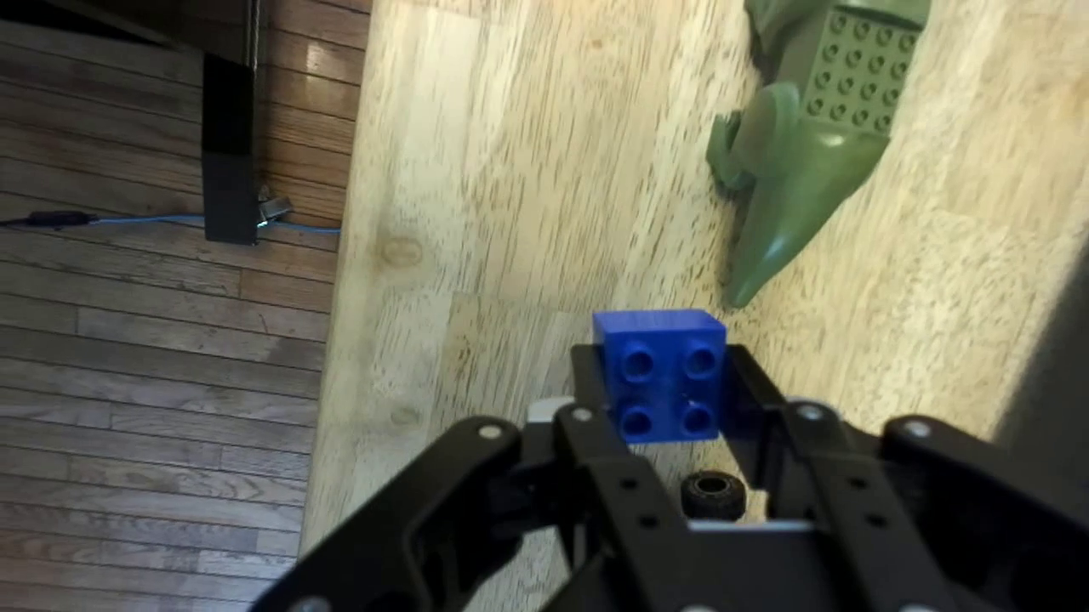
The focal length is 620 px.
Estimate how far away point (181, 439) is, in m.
1.196
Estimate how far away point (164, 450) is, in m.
1.197
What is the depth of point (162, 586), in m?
1.275
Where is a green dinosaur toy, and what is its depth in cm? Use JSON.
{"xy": [808, 179], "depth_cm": 20.6}
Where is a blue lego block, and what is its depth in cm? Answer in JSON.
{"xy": [664, 375], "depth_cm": 16.0}
